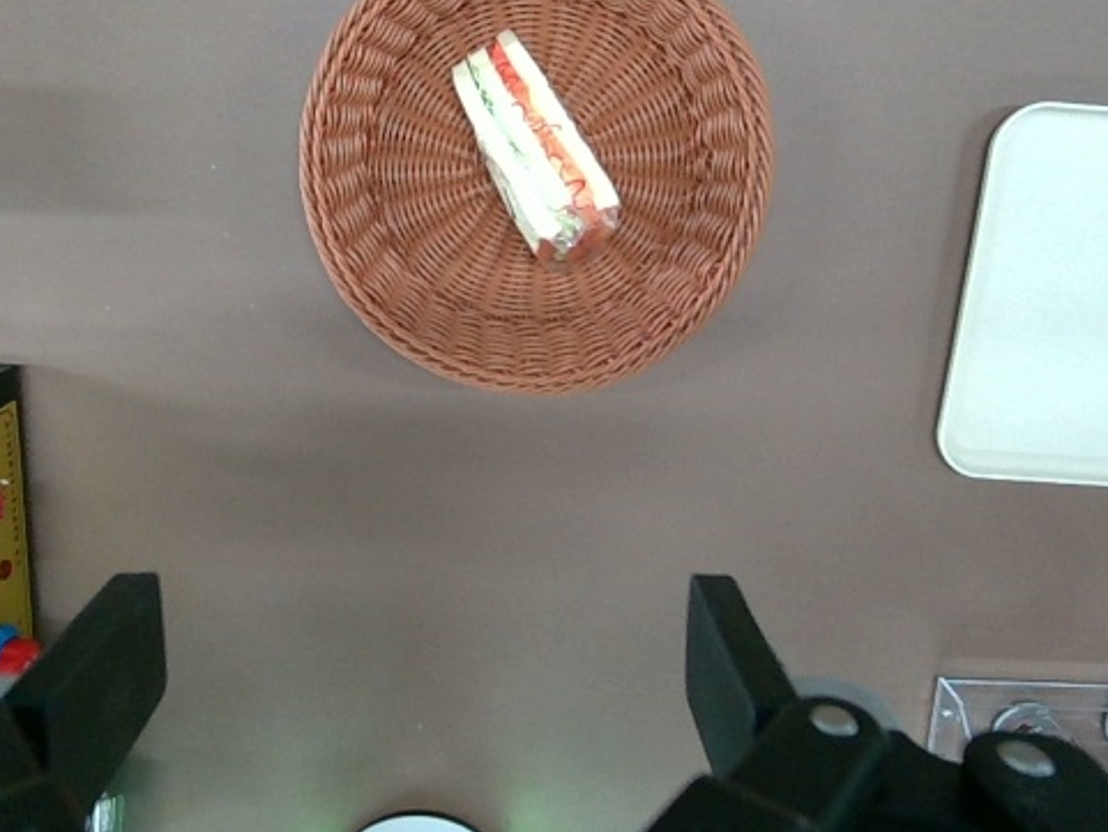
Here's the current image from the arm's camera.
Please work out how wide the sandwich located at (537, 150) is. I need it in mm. Best guess: 55 mm.
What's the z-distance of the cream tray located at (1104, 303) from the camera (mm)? Its depth is about 618 mm.
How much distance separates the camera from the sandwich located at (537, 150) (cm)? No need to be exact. 51 cm or so.
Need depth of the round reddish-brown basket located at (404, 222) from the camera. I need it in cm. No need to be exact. Approximately 61 cm.
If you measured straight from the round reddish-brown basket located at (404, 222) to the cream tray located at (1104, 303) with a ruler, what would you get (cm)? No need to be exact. Just about 49 cm.
